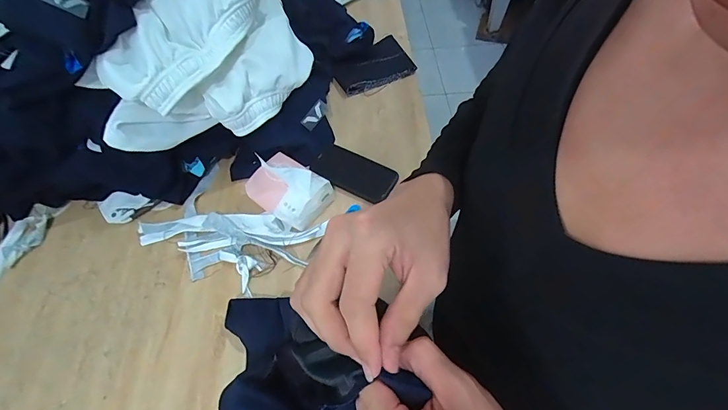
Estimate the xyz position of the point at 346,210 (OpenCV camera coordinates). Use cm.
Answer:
(-3.0, 1.0, 64.4)

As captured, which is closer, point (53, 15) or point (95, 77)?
point (53, 15)

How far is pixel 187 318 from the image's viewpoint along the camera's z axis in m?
0.560

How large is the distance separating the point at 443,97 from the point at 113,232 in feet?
5.863

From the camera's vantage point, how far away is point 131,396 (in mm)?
502

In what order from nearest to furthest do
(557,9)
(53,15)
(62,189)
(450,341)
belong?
(557,9) < (450,341) < (53,15) < (62,189)

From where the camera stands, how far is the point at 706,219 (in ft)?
0.508

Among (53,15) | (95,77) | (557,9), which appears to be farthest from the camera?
(95,77)

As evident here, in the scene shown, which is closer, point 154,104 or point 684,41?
point 684,41

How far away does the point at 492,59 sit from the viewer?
2.227 meters

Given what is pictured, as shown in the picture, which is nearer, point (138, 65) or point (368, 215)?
point (368, 215)

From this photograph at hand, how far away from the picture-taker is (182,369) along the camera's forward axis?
517 millimetres

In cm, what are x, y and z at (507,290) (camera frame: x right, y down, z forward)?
(12.4, 7.4, 32.8)

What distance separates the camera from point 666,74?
16.8 centimetres

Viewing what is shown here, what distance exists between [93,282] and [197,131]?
0.290m

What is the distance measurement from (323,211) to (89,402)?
411 millimetres

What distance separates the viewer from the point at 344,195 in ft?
2.145

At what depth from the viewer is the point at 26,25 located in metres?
0.514

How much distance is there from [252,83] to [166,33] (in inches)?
5.21

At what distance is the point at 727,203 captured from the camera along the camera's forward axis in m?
0.149

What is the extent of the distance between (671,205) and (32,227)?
0.868 m

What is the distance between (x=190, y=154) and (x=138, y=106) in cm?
11.9

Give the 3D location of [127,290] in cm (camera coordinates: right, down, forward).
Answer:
(-36.8, 13.3, 58.7)
